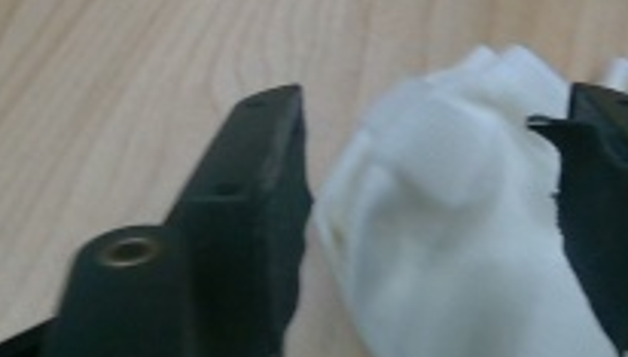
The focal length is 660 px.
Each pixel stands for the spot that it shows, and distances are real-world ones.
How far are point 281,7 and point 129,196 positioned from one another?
65 mm

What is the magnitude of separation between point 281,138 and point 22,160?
0.107 metres

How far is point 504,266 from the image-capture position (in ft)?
0.434

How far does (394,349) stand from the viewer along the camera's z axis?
138 mm

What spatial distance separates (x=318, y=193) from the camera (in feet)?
0.519

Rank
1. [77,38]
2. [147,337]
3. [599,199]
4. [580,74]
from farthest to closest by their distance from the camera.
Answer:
1. [77,38]
2. [580,74]
3. [599,199]
4. [147,337]

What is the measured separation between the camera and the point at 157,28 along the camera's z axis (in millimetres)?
187

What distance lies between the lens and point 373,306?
142 millimetres

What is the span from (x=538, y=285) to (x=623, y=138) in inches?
1.93

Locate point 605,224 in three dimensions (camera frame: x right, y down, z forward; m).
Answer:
(0.041, 0.006, 0.089)

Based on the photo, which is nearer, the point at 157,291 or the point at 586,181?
the point at 157,291

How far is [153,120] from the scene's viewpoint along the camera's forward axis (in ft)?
0.571

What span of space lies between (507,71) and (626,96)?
64 millimetres

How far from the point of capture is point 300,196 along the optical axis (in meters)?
0.097

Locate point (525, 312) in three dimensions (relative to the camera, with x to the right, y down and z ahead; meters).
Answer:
(0.042, 0.027, 0.129)

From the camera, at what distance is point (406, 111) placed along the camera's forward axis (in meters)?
0.153

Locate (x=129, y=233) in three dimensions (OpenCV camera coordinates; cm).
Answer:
(-2.1, 0.6, 8.0)

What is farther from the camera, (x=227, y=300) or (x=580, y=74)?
(x=580, y=74)

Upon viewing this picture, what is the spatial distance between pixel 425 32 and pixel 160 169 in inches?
3.00

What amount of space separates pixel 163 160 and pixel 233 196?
3.70 inches

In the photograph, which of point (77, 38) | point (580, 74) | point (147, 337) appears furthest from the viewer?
point (77, 38)

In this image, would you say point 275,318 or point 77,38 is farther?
point 77,38

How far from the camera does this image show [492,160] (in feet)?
0.452
